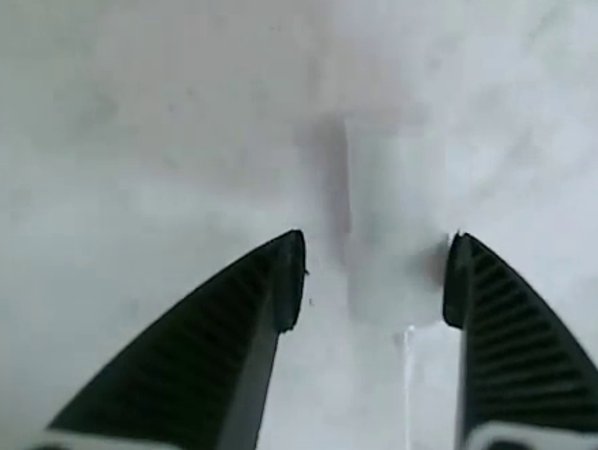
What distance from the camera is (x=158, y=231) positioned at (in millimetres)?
146

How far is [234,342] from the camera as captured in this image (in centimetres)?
10.2

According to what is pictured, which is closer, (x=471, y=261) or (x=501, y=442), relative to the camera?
(x=501, y=442)

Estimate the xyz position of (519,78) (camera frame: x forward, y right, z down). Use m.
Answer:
(0.134, 0.050, -0.033)

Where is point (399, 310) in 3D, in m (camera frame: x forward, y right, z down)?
(0.151, 0.025, 0.021)

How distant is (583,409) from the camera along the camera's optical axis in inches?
3.30

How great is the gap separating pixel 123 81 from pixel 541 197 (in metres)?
0.099

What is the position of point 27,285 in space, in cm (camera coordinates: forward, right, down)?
(15.1, -6.3, 1.4)

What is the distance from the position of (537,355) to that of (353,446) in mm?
81

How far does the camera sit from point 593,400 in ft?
0.280

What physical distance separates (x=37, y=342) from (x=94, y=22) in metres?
0.078

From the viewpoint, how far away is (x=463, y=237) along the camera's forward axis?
13.1cm

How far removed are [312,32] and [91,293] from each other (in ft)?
0.264

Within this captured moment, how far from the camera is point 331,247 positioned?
5.79 inches

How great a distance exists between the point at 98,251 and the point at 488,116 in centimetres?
9.6

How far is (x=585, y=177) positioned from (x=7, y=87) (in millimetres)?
131

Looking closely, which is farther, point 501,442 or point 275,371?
point 275,371

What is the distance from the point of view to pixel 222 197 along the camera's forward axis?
144 millimetres

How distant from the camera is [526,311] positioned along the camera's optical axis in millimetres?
106

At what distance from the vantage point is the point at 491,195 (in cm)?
14.2
